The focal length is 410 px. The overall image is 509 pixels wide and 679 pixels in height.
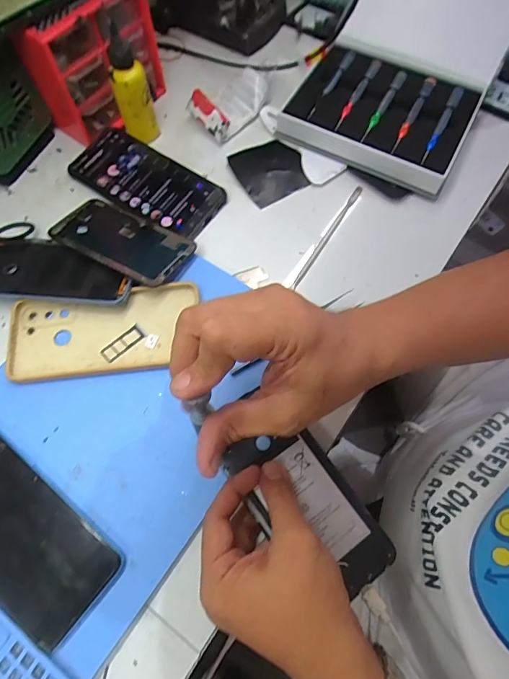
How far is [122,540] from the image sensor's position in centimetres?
31.0

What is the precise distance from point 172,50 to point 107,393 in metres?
0.480

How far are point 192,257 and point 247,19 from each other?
37.9 cm

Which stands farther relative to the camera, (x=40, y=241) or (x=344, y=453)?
(x=344, y=453)

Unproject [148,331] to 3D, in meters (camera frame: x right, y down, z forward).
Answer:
(-0.097, -0.008, 0.375)

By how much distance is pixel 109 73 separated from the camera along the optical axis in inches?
16.18

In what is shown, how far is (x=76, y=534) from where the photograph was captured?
0.308 metres

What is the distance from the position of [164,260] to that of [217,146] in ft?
0.573

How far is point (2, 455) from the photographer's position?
0.326 m

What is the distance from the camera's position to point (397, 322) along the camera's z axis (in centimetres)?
28.0

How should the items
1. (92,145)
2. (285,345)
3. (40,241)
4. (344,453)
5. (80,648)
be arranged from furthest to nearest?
1. (344,453)
2. (92,145)
3. (40,241)
4. (80,648)
5. (285,345)

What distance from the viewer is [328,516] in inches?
12.06

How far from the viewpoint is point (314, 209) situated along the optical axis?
1.456 ft

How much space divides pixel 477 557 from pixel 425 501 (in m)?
0.058

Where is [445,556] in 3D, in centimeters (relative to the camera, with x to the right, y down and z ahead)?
(13.5, 15.3, 29.1)

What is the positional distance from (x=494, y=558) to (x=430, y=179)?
34.3cm

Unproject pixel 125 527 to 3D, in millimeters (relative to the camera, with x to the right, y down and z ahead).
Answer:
(-98, 144, 314)

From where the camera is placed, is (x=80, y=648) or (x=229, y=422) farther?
(x=80, y=648)

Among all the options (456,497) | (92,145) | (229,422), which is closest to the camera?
(229,422)

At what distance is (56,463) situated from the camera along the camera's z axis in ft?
1.086

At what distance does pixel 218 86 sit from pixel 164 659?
0.568 metres

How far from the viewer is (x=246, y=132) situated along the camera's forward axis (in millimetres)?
482

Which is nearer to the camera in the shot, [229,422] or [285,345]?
[285,345]
